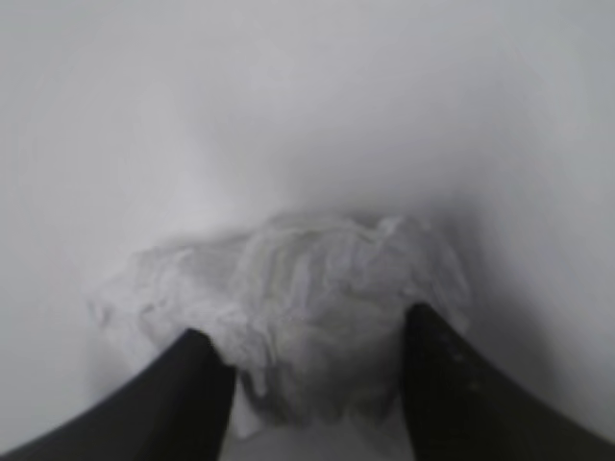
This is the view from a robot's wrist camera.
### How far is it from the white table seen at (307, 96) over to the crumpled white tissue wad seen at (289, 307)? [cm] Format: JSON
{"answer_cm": 5.7}

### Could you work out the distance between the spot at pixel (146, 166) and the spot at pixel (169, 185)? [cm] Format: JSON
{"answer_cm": 0.8}

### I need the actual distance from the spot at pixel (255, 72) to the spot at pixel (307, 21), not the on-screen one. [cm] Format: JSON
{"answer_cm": 1.9}

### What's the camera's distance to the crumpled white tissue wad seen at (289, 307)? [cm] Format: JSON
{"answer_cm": 9.8}

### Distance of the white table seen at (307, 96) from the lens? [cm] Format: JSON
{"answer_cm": 12.4}

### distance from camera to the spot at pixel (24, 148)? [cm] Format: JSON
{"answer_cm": 13.1}

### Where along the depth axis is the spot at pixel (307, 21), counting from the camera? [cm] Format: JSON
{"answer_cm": 12.3}

